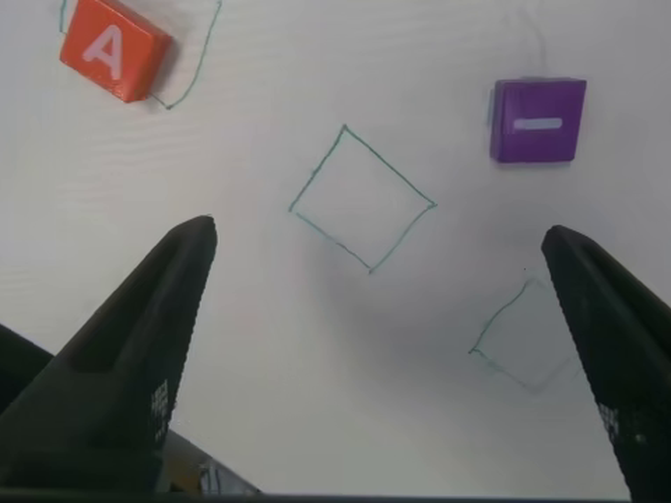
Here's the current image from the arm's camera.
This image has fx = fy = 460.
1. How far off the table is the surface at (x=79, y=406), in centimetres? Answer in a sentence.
The surface at (x=79, y=406) is 14.5 centimetres above the table.
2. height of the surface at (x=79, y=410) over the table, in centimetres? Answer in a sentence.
Measured up from the table, the surface at (x=79, y=410) is at 14.6 centimetres.
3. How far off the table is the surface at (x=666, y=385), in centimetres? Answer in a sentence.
Measured up from the table, the surface at (x=666, y=385) is at 13.1 centimetres.
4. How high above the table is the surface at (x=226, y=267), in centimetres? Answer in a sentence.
Relative to the table, the height of the surface at (x=226, y=267) is 0.0 centimetres.
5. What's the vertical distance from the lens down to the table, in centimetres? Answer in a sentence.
The camera is 19.5 centimetres above the table.
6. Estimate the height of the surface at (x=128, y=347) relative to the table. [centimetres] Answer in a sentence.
Relative to the table, the height of the surface at (x=128, y=347) is 13.1 centimetres.
